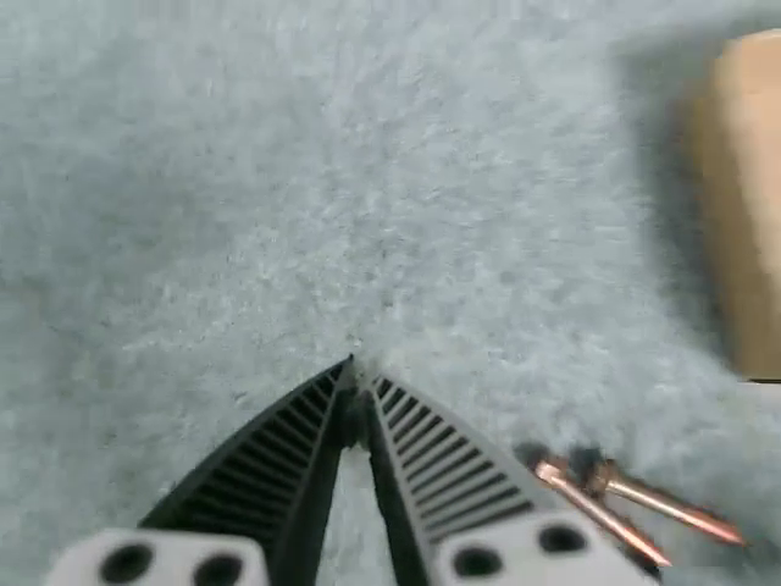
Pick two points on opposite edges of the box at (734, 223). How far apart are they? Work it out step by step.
Real size ~ 15.1 cm
Edge pixels: (734, 39), (734, 365)
Size in pixels = 365 - 39 = 326 px
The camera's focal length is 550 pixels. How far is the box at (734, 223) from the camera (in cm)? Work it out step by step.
Distance from the camera = focal length * real size / size in pixels = 550 * 15.1 / 326 = 25.5 cm
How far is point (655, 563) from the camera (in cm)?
26.1
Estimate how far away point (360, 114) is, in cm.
31.5
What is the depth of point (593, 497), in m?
0.27
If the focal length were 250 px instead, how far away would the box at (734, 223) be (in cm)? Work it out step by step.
Distance from the camera = focal length * real size / size in pixels = 250 * 15.1 / 326 = 11.6 cm
